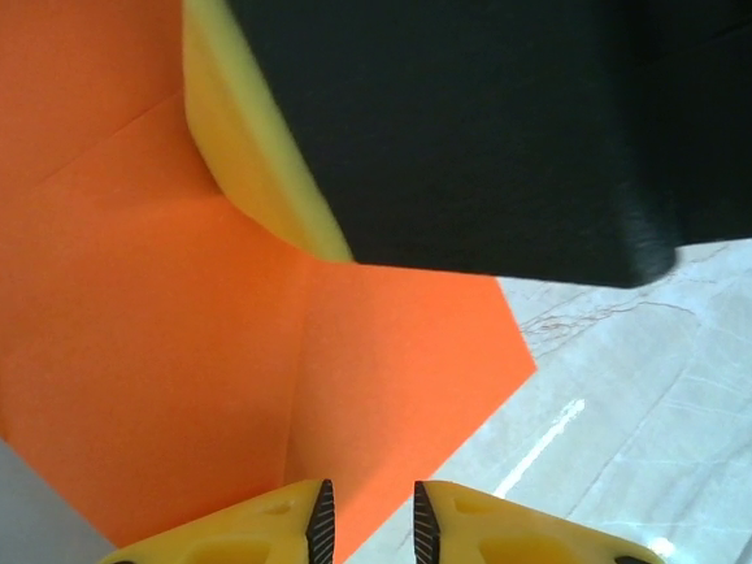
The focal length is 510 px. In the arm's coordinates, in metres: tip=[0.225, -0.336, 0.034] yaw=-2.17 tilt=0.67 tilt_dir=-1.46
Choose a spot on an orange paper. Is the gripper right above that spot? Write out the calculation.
Orange paper: pixel (175, 364)
Where the gripper would land: (333, 479)
Error right in the picture ≈ -0.030 m
Error up in the picture ≈ 0.027 m
Picture right, in the arm's axes = (cos(yaw), sin(yaw)) = (cos(-2.17), sin(-2.17)) = (-0.564, -0.826)
Picture up, in the arm's axes = (-sin(yaw), cos(yaw)) = (0.826, -0.564)
Move = error right × picture right + error up × picture up = -0.030 × (-0.564, -0.826) + 0.027 × (0.826, -0.564) = (0.039, 0.010) m
New position = tip + move = (0.225, -0.336) + (0.039, 0.010) = (0.264, -0.326) m
Distance to move = √(0.039² + 0.010²) = 0.040 m
Lined up (within 0.02 m)? 0.040 ≥ 0.02, so no
